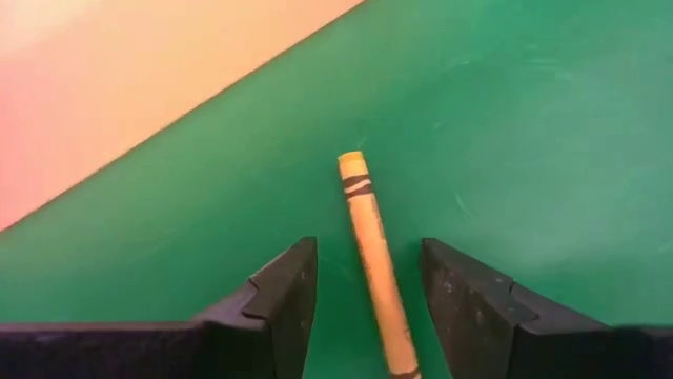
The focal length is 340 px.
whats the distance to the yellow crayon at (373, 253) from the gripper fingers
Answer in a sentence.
The separation between the fingertips and the yellow crayon at (373, 253) measures 0.4 centimetres.
